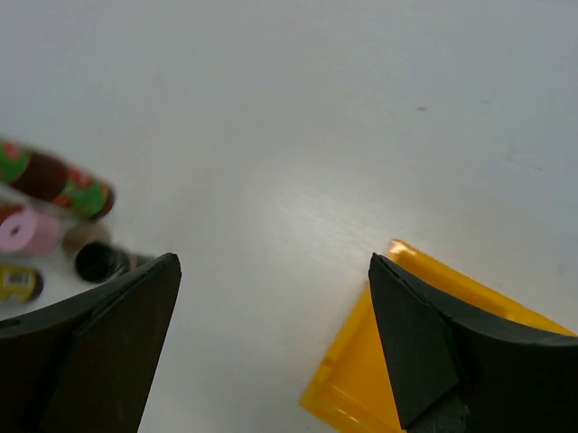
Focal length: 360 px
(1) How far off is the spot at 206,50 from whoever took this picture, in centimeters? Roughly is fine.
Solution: ~48 cm
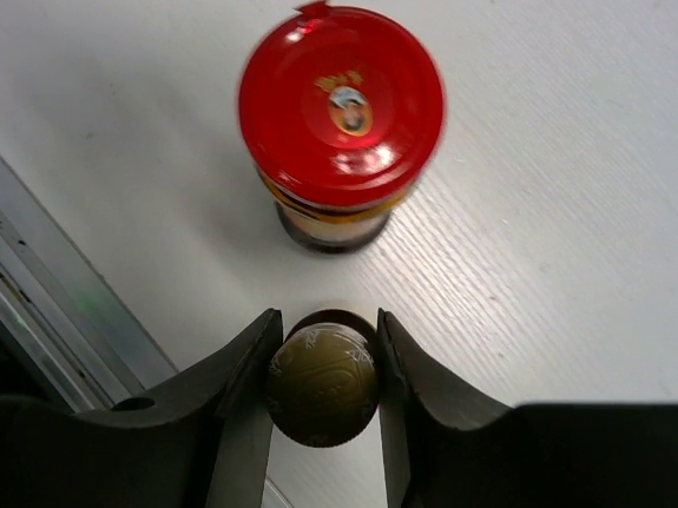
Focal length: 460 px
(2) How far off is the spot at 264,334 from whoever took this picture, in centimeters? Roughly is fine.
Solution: ~12 cm
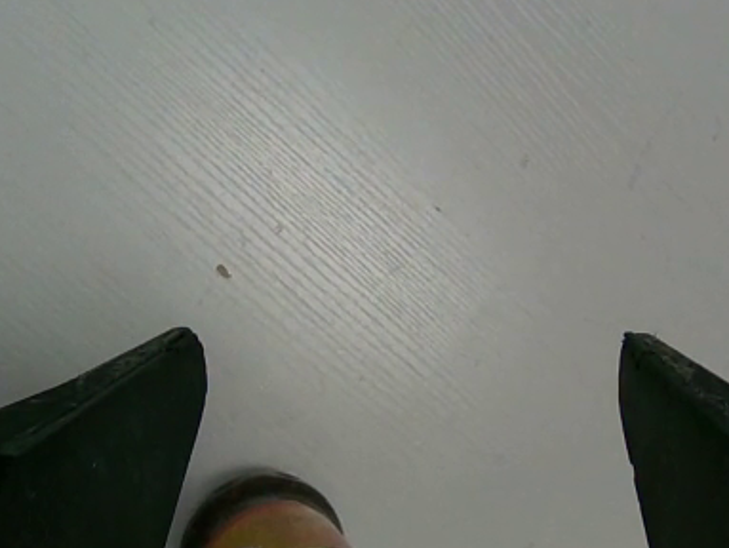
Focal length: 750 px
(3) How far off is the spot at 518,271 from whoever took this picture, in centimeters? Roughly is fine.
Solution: ~36 cm
